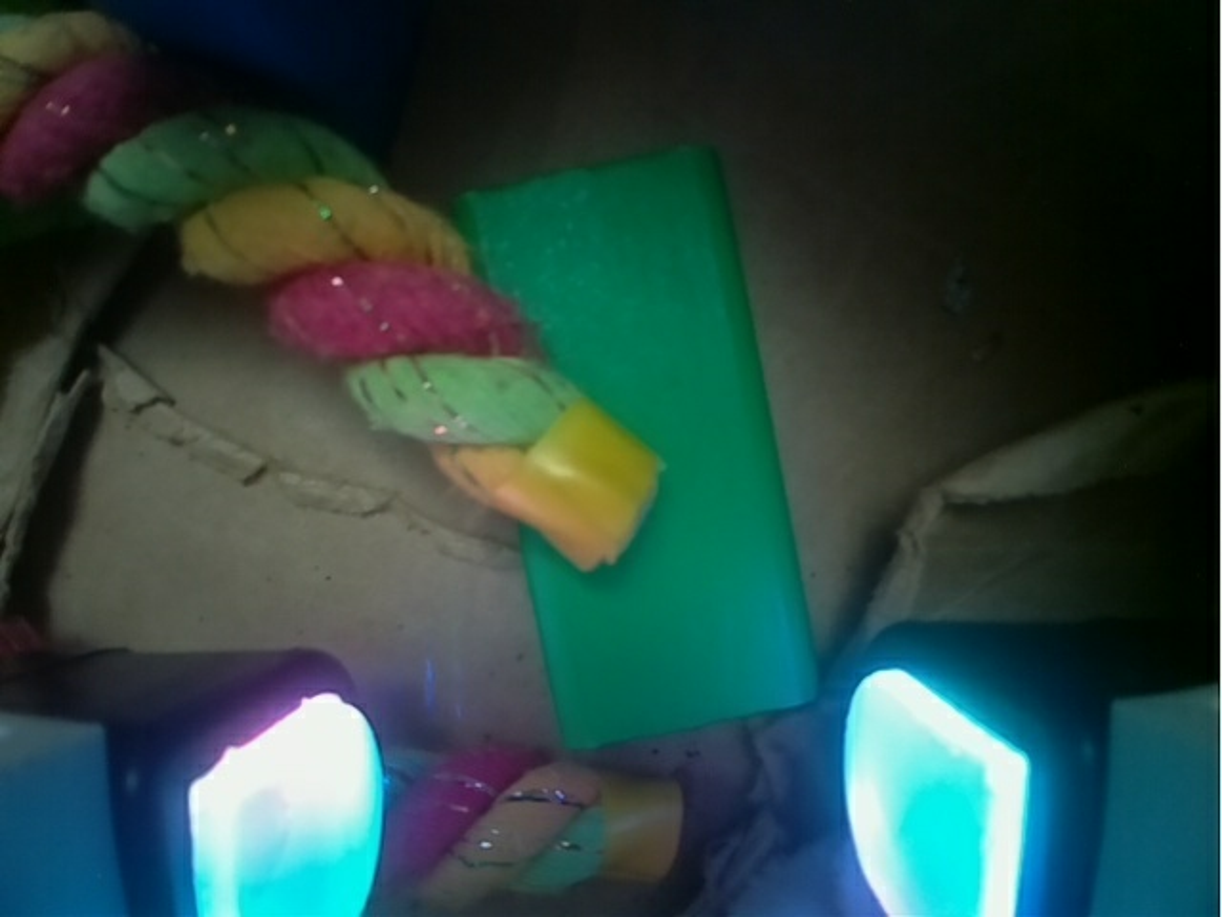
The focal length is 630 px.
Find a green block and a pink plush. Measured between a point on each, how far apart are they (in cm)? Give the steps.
Green block: at (676, 639), depth ≈ 6.5 cm
Pink plush: at (358, 310), depth ≈ 5.0 cm
Gap across the image ≈ 4.1 cm
Depth gap = 6.5 − 5.0 = 1.5 cm
Total distance = √(gap across the image² + depth gap²) = √(4.1² + 1.5²) = 4.4 cm
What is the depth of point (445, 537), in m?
0.08
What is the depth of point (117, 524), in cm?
7.7
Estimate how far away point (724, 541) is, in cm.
6.5
